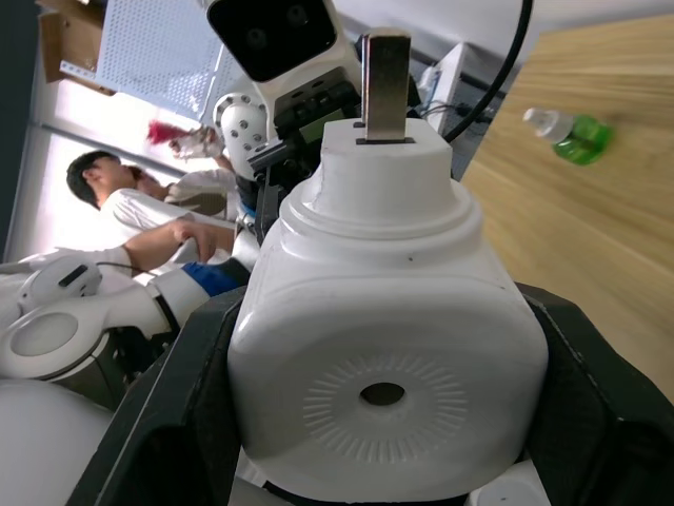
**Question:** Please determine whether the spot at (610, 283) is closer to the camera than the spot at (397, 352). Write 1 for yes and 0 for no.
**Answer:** 0

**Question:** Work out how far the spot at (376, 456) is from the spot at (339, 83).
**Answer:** 0.151 m

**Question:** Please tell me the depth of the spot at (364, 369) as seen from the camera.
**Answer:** 0.069 m

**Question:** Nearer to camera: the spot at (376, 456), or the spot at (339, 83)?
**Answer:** the spot at (376, 456)

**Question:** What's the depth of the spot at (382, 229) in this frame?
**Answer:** 0.067 m

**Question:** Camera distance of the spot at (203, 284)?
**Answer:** 0.327 m

